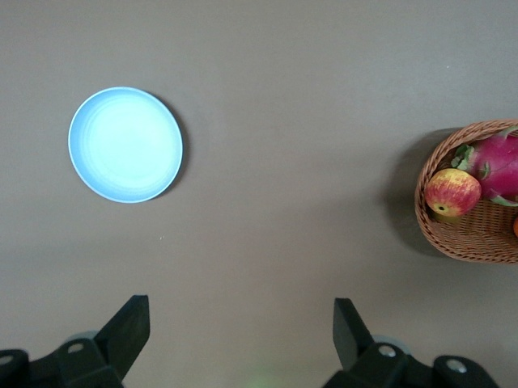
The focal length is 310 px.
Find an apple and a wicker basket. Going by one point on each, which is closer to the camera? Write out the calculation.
Apple: pixel (452, 191), depth ~ 46.3 cm
Wicker basket: pixel (482, 236), depth ~ 57.7 cm
Compare the depths: 46.3 < 57.7
Closer to the camera: apple
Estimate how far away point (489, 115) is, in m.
0.559
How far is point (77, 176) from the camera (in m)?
0.576
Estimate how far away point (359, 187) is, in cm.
58.3
